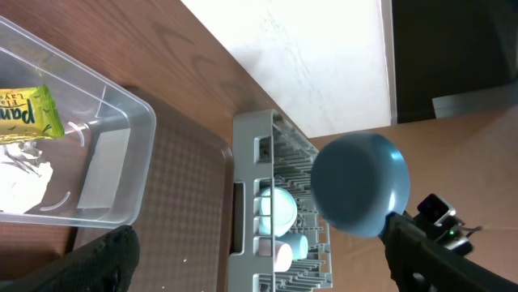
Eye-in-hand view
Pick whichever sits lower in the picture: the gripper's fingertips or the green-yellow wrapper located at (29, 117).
the gripper's fingertips

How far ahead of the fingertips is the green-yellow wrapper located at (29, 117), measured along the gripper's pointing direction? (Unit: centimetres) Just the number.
14.5

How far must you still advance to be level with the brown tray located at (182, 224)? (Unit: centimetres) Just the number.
26.7

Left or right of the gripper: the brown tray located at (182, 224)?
left

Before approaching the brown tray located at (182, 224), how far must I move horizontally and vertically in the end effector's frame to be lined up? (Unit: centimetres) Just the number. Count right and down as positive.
(-13.2, 23.8)

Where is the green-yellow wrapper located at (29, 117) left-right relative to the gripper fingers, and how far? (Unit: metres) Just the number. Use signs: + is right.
-0.202

